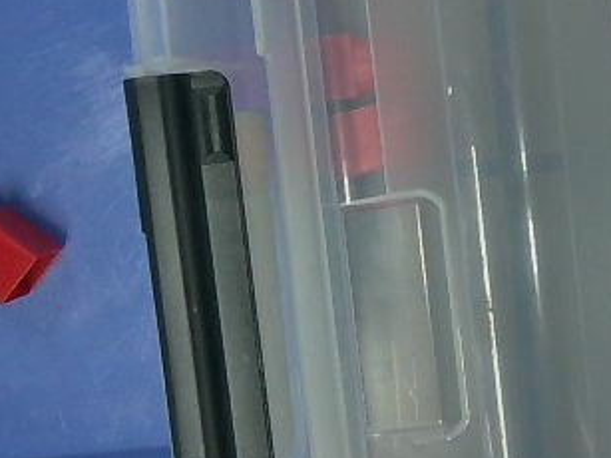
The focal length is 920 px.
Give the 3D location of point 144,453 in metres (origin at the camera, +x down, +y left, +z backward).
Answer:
(0.116, 0.083, -0.506)

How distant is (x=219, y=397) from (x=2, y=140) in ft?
0.793

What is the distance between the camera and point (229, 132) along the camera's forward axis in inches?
12.30

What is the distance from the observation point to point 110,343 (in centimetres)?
50.4

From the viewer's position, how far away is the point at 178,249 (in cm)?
30.9

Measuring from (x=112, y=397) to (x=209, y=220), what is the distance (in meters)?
0.226

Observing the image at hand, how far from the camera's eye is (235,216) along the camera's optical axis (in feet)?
1.036

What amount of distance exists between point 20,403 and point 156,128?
26.2 cm

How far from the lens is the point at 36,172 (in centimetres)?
49.7

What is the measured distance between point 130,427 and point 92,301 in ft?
0.226

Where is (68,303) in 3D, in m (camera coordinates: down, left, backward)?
(0.038, 0.122, -0.504)

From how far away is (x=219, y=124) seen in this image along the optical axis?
311mm

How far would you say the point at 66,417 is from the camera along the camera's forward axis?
0.512 m

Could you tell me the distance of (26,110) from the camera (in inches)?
19.40

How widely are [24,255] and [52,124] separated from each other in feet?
0.229

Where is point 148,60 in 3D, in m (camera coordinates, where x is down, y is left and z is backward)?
(-0.056, 0.052, -0.311)

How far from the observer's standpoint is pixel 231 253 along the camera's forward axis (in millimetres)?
317
